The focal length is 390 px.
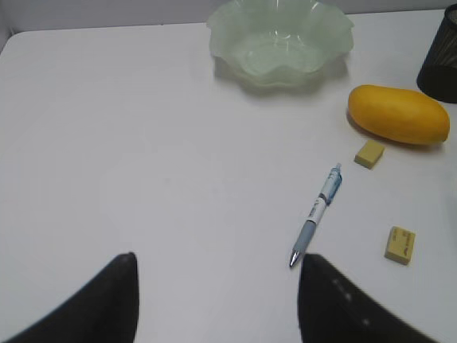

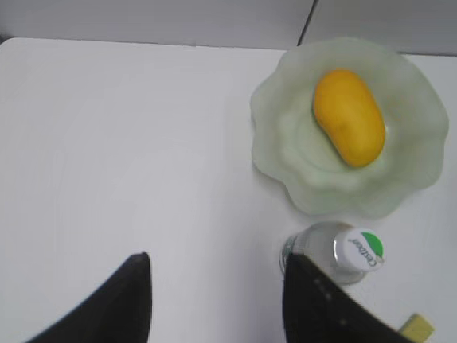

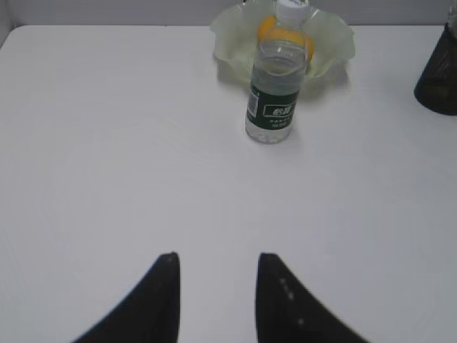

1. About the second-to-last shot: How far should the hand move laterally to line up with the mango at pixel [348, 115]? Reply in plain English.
Maybe 149 mm right.
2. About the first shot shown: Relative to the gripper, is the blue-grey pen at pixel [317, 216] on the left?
No
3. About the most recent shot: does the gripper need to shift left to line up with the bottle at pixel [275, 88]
No
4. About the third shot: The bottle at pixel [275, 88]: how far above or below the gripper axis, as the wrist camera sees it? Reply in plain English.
Go 8 mm up.
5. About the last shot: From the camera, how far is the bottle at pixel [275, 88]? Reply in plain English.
I'd say 435 mm.
